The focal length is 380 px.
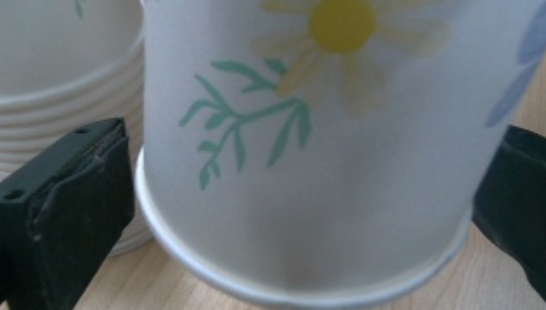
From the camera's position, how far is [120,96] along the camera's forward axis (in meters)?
0.116

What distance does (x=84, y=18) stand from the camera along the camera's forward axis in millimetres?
95

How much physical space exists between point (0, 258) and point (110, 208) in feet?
0.071

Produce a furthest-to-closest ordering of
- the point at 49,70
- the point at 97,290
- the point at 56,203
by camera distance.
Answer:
the point at 97,290 → the point at 49,70 → the point at 56,203

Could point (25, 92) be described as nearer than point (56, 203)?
No

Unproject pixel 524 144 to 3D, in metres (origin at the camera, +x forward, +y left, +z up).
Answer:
(0.074, -0.050, 0.002)

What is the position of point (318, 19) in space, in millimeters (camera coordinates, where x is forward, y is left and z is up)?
(43, -5, 16)

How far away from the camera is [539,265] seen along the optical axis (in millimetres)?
68

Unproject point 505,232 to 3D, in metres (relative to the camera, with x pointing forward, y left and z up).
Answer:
(0.075, -0.046, -0.016)

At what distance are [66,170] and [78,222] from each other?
10mm

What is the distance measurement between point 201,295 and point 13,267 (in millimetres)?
112

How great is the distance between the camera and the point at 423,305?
0.172 m

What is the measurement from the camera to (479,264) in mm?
187

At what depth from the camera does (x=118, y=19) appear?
4.14 inches

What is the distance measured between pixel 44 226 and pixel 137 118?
6.1cm

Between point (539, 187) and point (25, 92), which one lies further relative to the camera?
point (25, 92)

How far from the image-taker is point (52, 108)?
0.102 meters

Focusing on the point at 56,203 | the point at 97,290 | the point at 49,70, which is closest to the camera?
the point at 56,203

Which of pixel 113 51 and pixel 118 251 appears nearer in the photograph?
pixel 113 51

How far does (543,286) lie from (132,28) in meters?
0.119

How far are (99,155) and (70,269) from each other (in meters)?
0.023

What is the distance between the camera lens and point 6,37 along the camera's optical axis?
0.283ft

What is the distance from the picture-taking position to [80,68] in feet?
0.330
